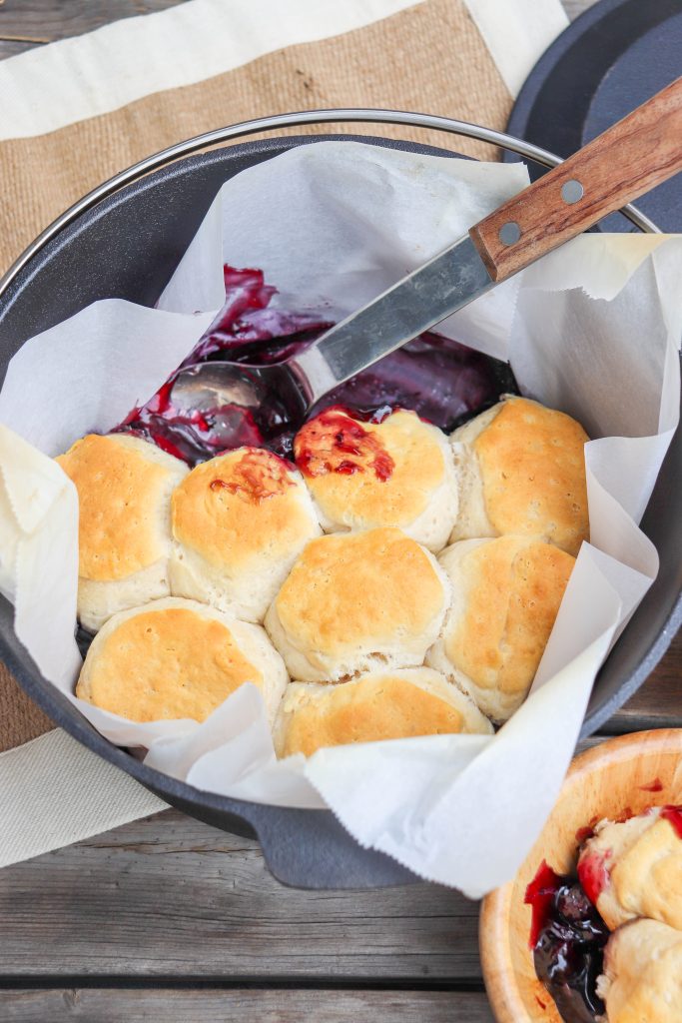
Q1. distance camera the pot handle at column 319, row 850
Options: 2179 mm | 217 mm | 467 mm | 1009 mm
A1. 467 mm

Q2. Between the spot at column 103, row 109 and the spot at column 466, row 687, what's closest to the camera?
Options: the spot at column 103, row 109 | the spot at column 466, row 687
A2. the spot at column 466, row 687

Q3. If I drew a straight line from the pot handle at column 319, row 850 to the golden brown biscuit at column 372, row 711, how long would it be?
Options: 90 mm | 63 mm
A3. 63 mm

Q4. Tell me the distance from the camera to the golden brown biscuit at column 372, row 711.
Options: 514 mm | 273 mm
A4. 514 mm

